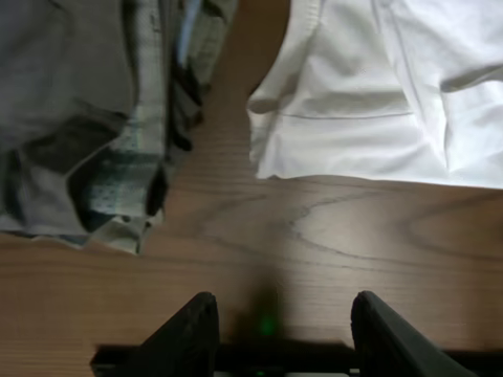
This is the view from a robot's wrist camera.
The vertical direction in the image that takes the gripper toward the grey garment seen at (39, 104) is up.
The photo shows the white garment seen at (444, 92), relative to the grey garment seen at (39, 104), on the right.
Gripper direction (vertical, image) to get away from the white garment seen at (444, 92): down.
